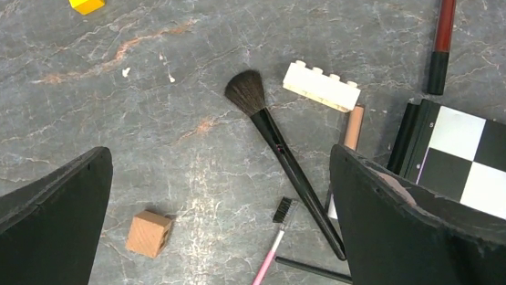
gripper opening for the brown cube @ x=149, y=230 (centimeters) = 3.3
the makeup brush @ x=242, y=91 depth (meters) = 0.360
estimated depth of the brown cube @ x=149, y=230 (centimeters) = 34.8
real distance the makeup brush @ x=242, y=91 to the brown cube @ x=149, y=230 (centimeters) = 14.9
